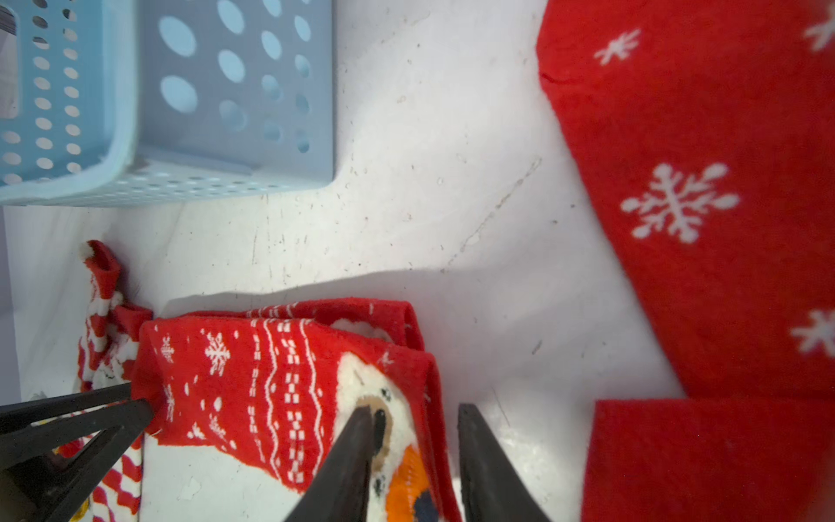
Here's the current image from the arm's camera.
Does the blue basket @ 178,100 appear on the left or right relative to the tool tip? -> left
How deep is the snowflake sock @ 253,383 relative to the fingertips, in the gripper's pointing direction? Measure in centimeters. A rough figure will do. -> 4cm
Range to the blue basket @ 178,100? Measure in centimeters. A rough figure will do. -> 8cm
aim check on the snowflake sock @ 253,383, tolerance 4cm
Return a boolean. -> false
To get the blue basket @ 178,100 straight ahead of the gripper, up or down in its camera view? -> up
